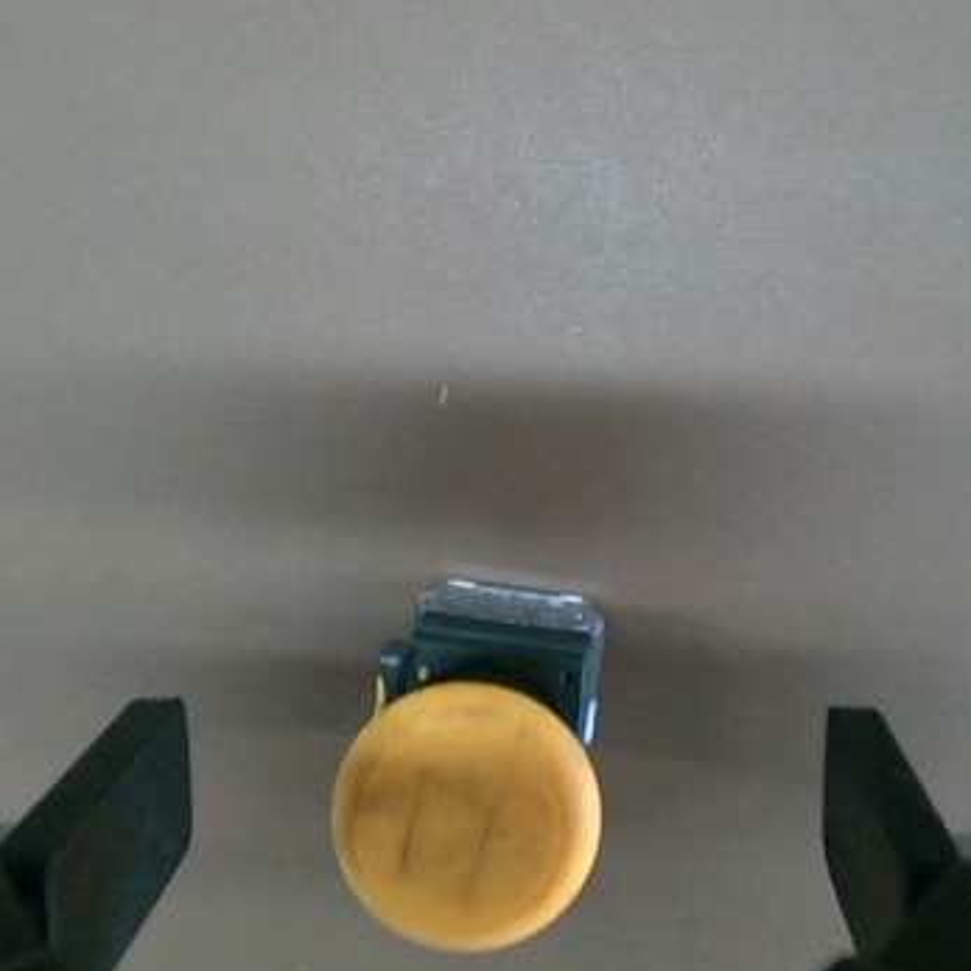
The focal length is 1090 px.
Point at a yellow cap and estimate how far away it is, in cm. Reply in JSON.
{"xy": [465, 796], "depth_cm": 14.9}
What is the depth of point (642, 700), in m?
0.230
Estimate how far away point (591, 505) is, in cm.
22.9
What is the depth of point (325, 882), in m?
0.232
